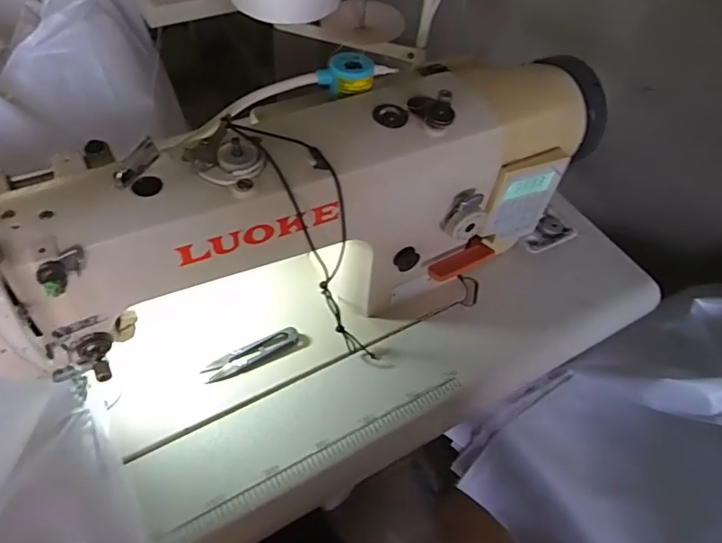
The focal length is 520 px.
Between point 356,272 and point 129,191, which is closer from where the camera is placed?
point 129,191

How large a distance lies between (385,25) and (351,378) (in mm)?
554

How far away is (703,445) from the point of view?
0.712 metres

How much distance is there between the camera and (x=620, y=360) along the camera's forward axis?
28.73 inches

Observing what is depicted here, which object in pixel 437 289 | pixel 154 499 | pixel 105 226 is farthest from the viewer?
pixel 437 289

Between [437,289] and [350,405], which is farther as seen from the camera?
[437,289]

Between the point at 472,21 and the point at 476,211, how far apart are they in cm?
73.1

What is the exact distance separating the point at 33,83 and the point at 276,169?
2.911 ft

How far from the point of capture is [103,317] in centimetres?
37.9

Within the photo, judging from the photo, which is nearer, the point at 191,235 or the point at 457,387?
the point at 191,235

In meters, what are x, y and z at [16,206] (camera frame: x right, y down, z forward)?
(-0.224, -0.042, 0.336)

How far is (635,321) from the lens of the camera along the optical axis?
26.54 inches

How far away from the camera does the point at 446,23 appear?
1.078 metres

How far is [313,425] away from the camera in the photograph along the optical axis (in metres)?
0.494

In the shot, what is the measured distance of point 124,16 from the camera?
105.6 centimetres

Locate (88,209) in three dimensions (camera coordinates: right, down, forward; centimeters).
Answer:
(-18.1, -4.1, 34.2)

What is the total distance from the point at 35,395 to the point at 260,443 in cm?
20.3

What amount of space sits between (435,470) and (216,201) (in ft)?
3.321

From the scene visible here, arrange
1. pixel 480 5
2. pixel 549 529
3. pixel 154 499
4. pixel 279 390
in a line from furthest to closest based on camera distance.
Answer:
pixel 480 5 → pixel 549 529 → pixel 279 390 → pixel 154 499

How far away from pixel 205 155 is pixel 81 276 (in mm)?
116

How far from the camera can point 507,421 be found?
29.45 inches

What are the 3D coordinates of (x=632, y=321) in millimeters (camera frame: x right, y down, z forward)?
(355, 65, 673)

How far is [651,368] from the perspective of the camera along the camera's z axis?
0.700m
